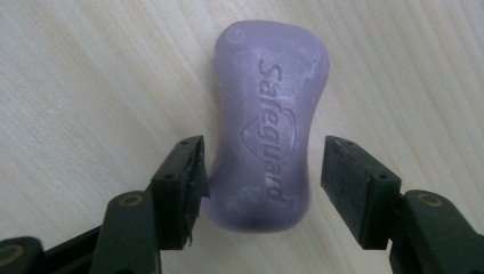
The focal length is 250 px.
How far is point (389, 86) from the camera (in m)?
0.14
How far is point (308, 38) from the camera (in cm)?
10.4
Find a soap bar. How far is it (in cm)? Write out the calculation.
Location: (271, 55)
Edge pixels: (258, 231), (274, 22)
Apparent size = √((274 - 258)² + (231 - 22)²) = 210 px
Real size ≈ 9.0 cm
Distance = focal length × real size / apparent size = 250 × 9.0 / 210 = 10.7 cm
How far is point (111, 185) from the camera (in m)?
0.13
